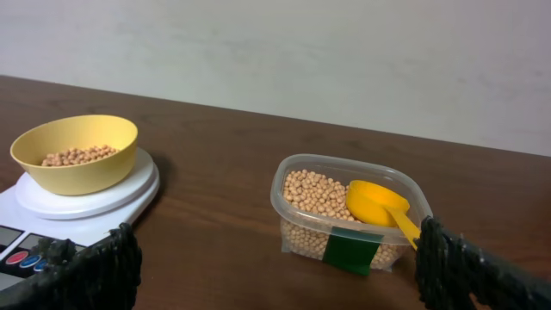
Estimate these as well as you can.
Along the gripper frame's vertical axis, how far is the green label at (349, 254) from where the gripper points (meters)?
down 0.131 meters

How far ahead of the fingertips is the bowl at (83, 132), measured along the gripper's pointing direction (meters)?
about 0.252 meters

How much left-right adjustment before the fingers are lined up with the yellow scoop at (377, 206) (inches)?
right 4.0 inches

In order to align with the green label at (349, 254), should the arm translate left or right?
right

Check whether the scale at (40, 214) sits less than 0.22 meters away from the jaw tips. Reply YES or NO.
NO

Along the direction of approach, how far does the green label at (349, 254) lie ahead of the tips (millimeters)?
about 135 millimeters

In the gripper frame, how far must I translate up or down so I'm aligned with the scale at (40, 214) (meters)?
down 0.103 meters

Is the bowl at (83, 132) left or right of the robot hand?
left

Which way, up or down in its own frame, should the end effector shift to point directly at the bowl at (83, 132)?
down

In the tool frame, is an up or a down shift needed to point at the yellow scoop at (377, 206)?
down

